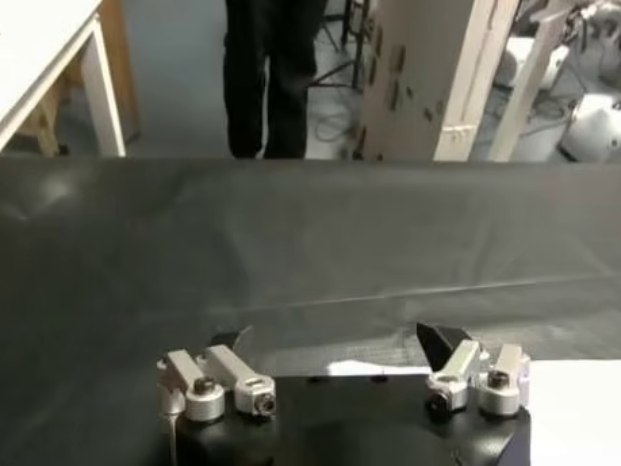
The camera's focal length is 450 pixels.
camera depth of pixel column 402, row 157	57.4in
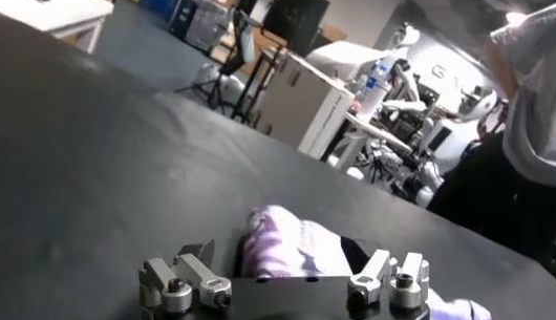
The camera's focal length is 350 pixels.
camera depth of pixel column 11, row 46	14.5in
